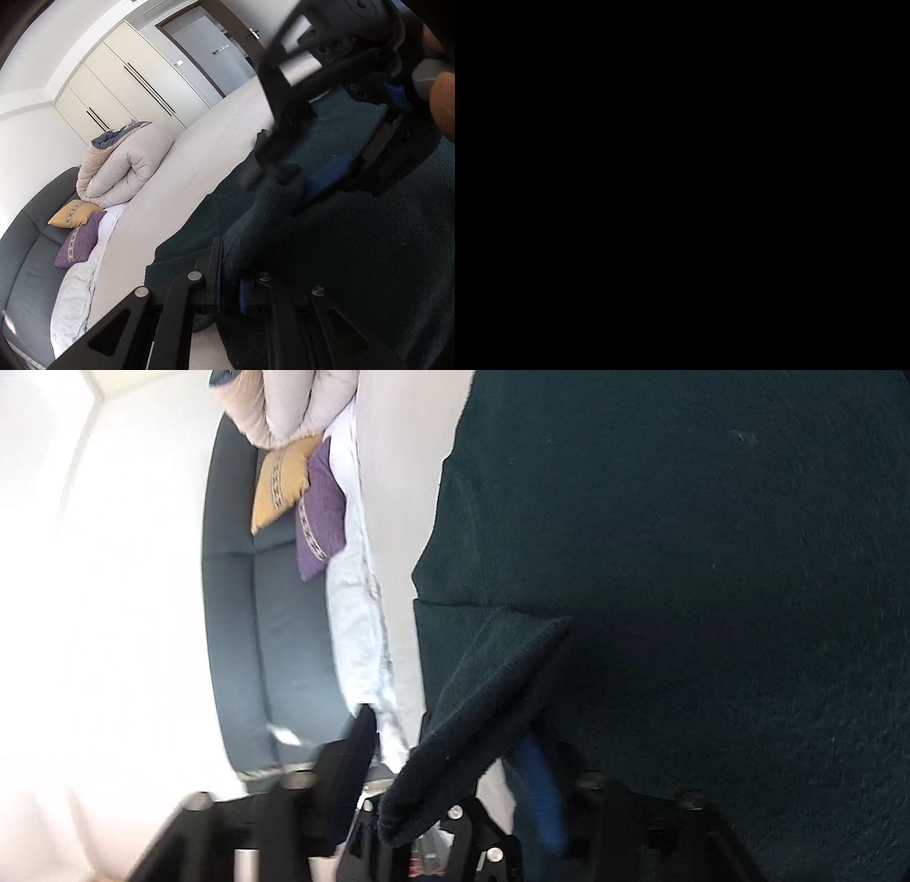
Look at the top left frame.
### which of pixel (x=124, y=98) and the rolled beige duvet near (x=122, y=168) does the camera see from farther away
Pixel (x=124, y=98) is further.

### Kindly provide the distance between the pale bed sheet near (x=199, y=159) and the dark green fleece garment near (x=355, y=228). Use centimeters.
roughly 46.9 centimeters

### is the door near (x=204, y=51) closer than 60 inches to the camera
No

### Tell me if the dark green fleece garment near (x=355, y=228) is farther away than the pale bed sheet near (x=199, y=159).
No

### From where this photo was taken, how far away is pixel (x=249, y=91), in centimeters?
84.8 centimeters, roughly.

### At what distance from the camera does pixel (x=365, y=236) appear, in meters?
Close to 0.115 meters.

